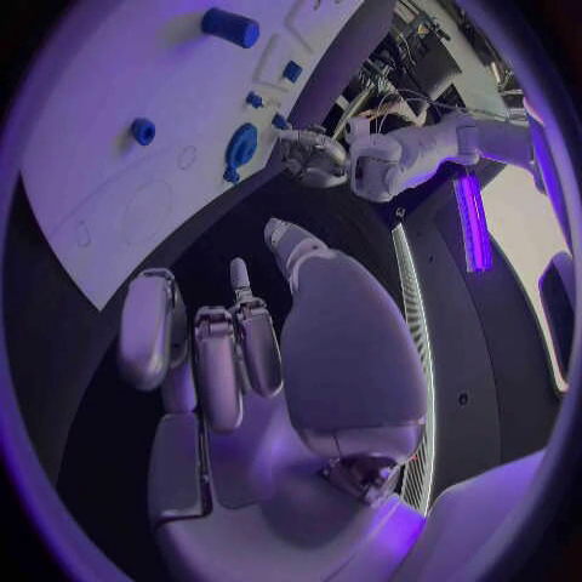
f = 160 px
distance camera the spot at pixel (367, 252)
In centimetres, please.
154.5 centimetres
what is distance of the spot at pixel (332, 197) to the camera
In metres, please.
1.528 metres
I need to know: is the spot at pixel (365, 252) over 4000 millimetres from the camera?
No
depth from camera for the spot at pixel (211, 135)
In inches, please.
5.6 inches
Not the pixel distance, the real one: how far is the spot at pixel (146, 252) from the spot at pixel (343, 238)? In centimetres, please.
142.0 centimetres
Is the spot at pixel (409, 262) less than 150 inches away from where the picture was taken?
Yes
